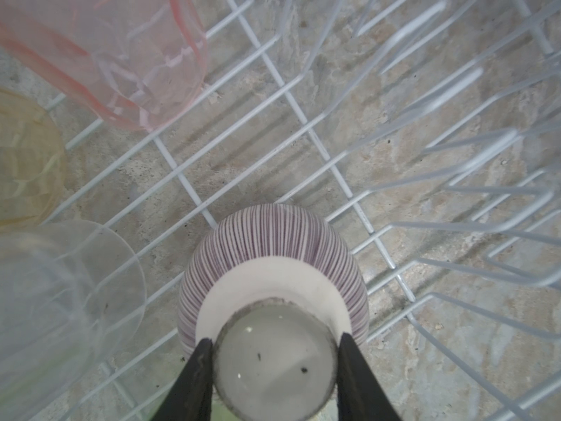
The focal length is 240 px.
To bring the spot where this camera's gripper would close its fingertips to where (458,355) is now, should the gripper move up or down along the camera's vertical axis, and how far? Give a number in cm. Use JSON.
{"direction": "down", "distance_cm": 5.0}

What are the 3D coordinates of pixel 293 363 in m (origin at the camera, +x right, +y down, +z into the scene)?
(0.005, 0.053, 0.087)

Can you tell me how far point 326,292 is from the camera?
103 millimetres

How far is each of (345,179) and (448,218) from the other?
8.0 centimetres

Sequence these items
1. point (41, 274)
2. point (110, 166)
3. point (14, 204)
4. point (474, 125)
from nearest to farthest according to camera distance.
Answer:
point (41, 274) < point (14, 204) < point (110, 166) < point (474, 125)

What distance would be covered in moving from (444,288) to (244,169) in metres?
0.17

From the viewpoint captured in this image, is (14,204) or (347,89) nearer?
(14,204)

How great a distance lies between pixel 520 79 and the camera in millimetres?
179

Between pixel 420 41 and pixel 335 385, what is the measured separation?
0.21 m

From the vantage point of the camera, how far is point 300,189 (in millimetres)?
172

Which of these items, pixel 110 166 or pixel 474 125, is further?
pixel 474 125

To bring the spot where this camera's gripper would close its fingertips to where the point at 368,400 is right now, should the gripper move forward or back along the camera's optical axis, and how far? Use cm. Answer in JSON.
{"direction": "back", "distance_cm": 2.7}

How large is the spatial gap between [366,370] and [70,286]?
0.12m

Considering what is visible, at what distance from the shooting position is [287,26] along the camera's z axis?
0.552 ft

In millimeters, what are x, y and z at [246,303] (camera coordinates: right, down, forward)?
(-14, 35, 93)

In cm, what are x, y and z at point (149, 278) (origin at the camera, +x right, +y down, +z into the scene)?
(-9.7, 4.7, 16.8)

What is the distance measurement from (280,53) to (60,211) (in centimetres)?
18.8

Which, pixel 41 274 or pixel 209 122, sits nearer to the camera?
pixel 41 274

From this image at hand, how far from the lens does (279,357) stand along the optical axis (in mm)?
87

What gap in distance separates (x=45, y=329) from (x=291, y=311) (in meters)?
0.10

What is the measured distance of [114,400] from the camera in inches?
6.65

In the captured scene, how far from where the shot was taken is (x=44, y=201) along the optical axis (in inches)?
5.33

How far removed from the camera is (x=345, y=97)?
172 mm

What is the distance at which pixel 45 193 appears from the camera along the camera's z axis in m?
0.13

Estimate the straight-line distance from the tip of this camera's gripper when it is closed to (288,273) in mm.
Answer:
30

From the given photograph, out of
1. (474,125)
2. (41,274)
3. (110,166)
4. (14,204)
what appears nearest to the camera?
(41,274)

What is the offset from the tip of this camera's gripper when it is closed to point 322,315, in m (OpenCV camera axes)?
(0.023, -0.013, 0.004)
